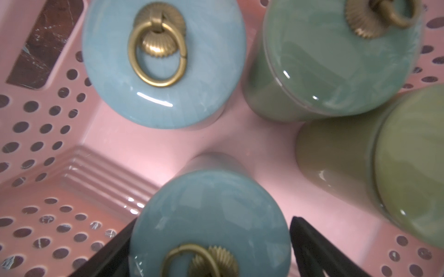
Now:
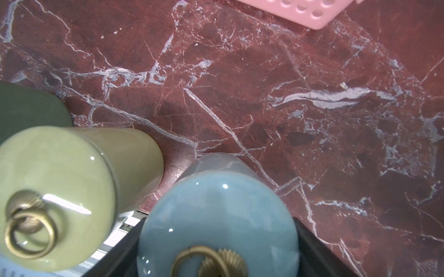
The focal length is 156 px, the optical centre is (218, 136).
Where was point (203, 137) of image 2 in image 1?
out of view
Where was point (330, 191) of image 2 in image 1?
out of view
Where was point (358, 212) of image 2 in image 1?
out of view
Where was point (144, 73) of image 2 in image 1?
out of view
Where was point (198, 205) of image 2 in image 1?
moved
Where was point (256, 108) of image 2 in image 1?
out of view
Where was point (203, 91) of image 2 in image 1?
out of view
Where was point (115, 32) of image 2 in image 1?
out of view
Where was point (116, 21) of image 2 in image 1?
out of view
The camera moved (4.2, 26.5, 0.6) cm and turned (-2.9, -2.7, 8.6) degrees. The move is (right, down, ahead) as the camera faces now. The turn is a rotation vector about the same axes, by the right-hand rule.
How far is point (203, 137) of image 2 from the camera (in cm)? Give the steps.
Same point in image 1: out of view, so can't triangulate
Estimated depth ~ 17.3 cm
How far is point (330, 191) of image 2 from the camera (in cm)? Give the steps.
Same point in image 1: out of view, so can't triangulate
Estimated depth ~ 17.3 cm
